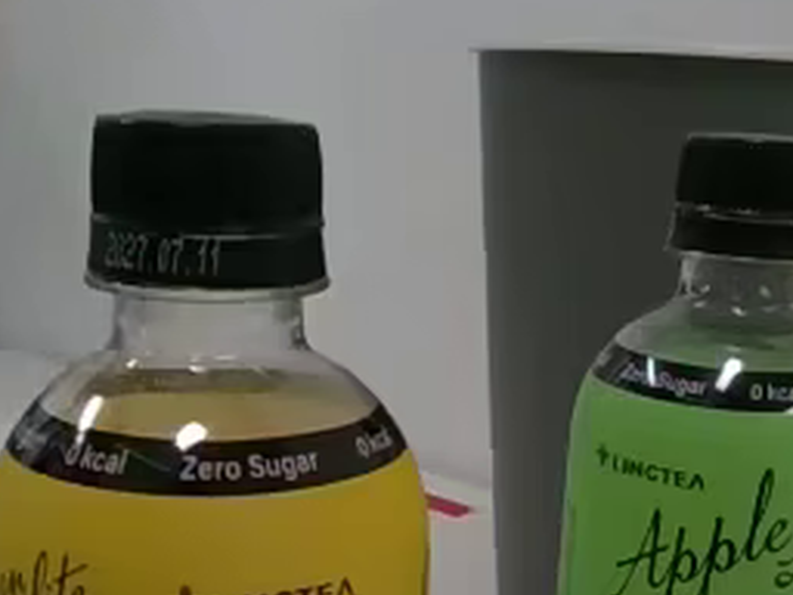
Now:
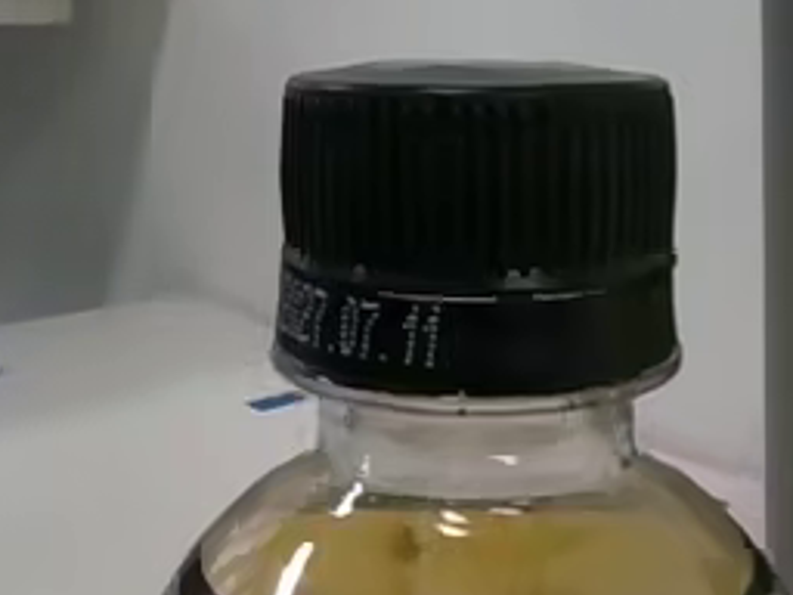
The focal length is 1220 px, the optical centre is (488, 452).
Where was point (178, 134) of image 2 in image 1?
out of view
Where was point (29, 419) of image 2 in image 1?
out of view
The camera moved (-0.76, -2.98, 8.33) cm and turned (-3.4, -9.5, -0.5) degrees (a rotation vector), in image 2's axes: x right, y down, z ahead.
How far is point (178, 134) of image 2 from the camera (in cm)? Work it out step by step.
In image 1: out of view, so can't triangulate
Depth ≈ 84.5 cm
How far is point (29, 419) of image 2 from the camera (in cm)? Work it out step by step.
In image 1: out of view, so can't triangulate
Depth ≈ 64.6 cm
